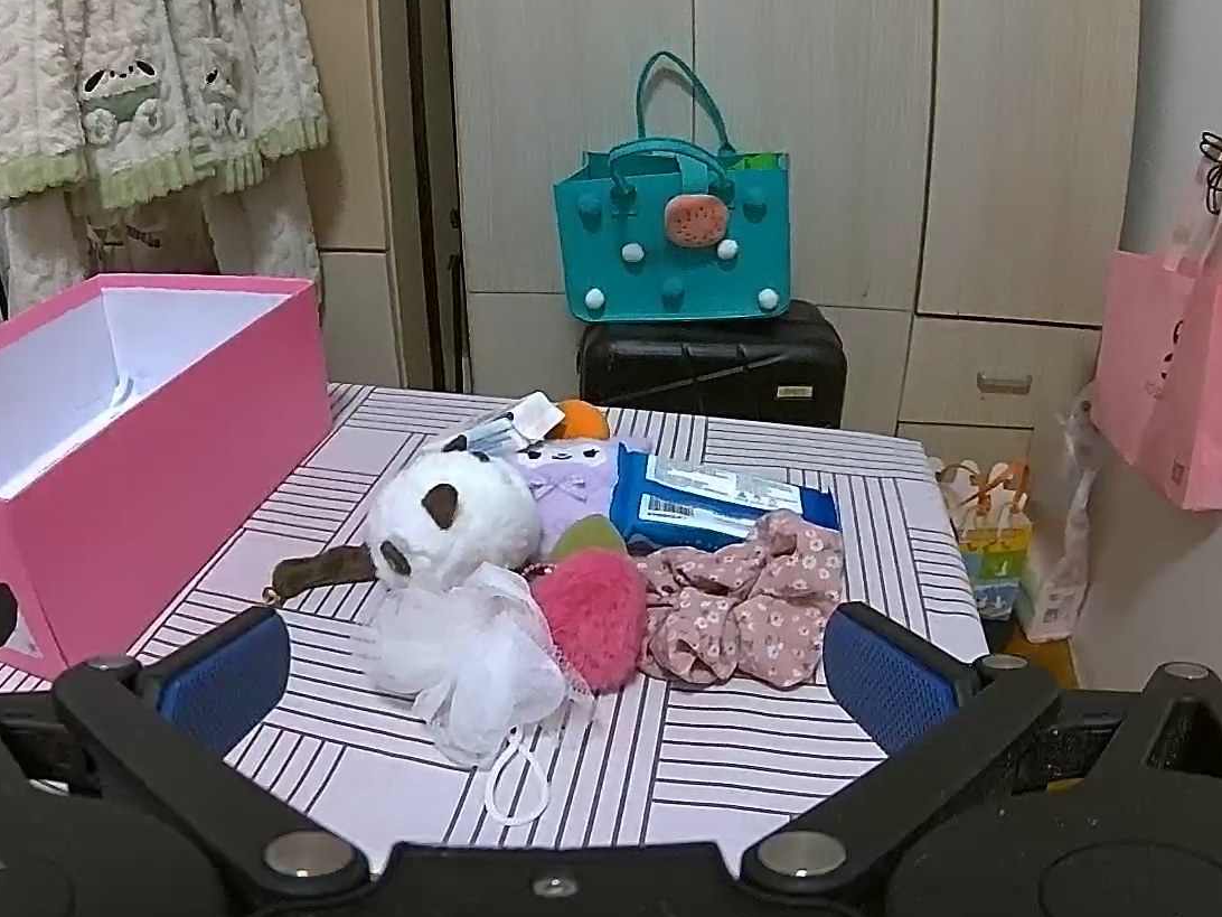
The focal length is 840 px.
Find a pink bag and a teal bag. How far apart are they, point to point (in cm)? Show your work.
Pink bag: pixel (1171, 384), depth ≈ 80.1 cm
Teal bag: pixel (667, 227), depth ≈ 100.6 cm
Offset in the image plane ≈ 63.2 cm
Depth offset = 100.6 − 80.1 = 20.5 cm
Distance = √(offset in the image plane² + depth offset²) = √(63.2² + 20.5²) = 66.4 cm
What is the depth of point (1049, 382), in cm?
120.4
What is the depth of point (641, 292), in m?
1.078
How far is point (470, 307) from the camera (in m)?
1.311
